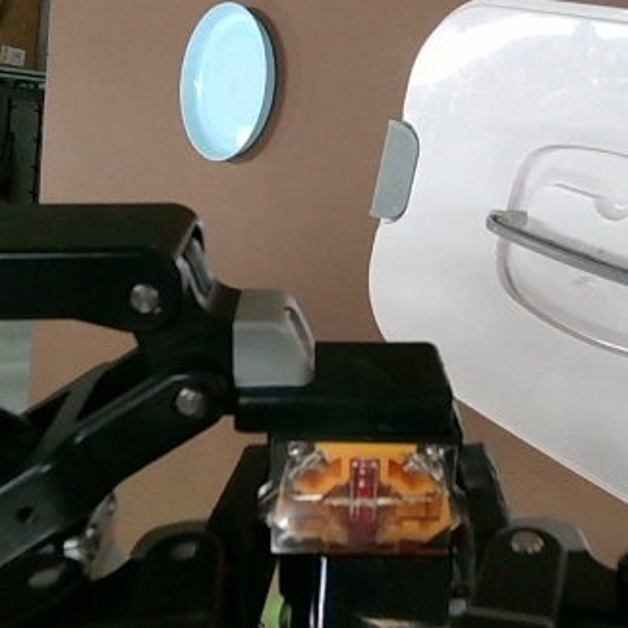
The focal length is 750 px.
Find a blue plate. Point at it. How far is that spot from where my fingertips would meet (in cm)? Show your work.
Where the fingertips would meet: at (367, 482), depth ≈ 16.4 cm
Blue plate: at (228, 57), depth ≈ 89.0 cm
Forward = object depth − fingertip depth = 89.0 − 16.4 = 72.6 cm
Right of the fingertips ≈ -21.2 cm
Down from the fingertips ≈ -24.2 cm
Total distance = √(forward² + right² + down²) = √(72.6² + (-21.2)² + (-24.2)²) = 79.4 cm
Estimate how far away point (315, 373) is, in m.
0.145
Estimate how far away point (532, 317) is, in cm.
41.3
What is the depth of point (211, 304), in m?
0.144
